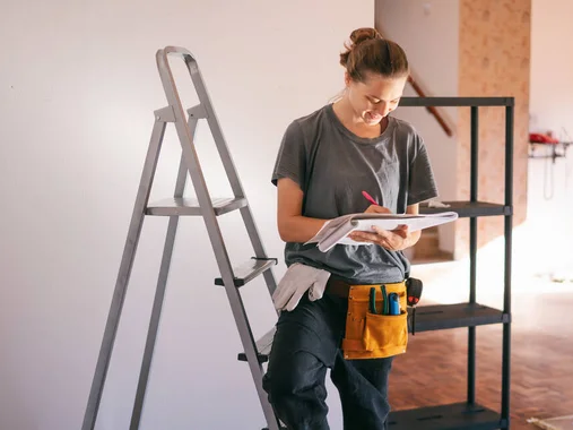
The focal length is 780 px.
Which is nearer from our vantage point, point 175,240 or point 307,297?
point 307,297

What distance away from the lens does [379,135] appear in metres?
2.25

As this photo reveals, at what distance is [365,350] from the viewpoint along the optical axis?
2.21 metres

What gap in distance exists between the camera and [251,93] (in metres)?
3.03

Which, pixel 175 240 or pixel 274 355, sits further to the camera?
pixel 175 240

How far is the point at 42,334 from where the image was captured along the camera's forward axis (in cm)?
292

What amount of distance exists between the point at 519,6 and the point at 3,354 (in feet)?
21.0

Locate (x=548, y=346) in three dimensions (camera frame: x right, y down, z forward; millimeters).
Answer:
(1716, 862, 5121)

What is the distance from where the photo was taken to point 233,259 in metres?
3.08

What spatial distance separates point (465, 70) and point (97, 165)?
547 cm

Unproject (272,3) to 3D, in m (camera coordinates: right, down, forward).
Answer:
(-0.05, -0.81, 3.01)

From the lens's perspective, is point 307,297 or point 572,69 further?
point 572,69

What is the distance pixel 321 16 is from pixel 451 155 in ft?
16.4

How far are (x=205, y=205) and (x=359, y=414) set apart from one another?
0.76m

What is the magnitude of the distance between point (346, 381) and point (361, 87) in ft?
2.76

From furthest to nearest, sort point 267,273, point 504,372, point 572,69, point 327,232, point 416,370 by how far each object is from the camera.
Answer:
1. point 572,69
2. point 416,370
3. point 504,372
4. point 267,273
5. point 327,232

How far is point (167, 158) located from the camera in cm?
297

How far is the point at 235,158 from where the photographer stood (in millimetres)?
3043

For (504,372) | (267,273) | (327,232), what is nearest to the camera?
(327,232)

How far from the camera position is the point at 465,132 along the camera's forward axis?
776cm

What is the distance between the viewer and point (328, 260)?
2190 millimetres

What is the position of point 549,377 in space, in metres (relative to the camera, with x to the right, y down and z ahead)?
(1.50, 0.92, 4.46)

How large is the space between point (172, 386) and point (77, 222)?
2.44ft
